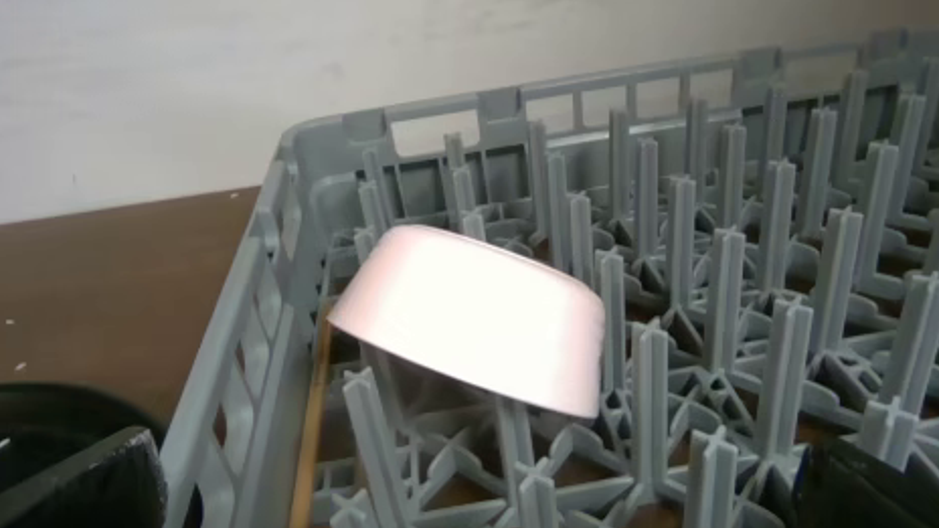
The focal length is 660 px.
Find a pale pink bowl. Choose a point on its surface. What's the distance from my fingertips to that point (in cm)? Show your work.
Where the fingertips would meet: pixel (468, 465), depth ≈ 9.5 cm
Pale pink bowl: pixel (478, 314), depth ≈ 23.5 cm
Ahead = object depth − fingertip depth = 23.5 − 9.5 = 14.0 cm
Right of the fingertips ≈ 0.3 cm
Down from the fingertips ≈ -0.3 cm
Straight-line distance = √(ahead² + right² + down²) = √(14.0² + 0.3² + (-0.3)²) = 14.0 cm
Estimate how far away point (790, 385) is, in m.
0.256
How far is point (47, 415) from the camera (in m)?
0.361
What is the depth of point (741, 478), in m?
0.272
